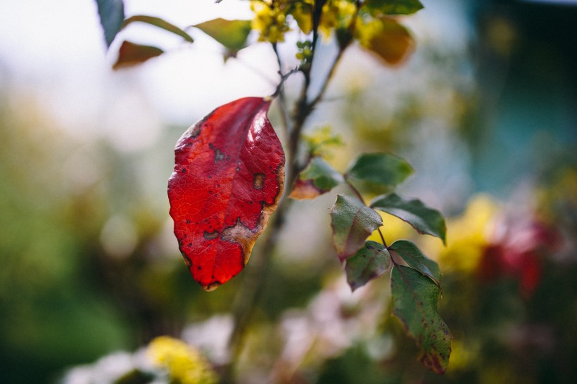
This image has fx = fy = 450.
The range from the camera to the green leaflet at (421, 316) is 14.8 cm.
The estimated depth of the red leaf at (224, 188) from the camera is 15.5 cm.
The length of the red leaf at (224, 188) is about 6.6 cm.
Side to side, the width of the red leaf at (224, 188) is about 3.8 cm.
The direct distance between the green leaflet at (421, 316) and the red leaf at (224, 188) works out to 7.9 cm.
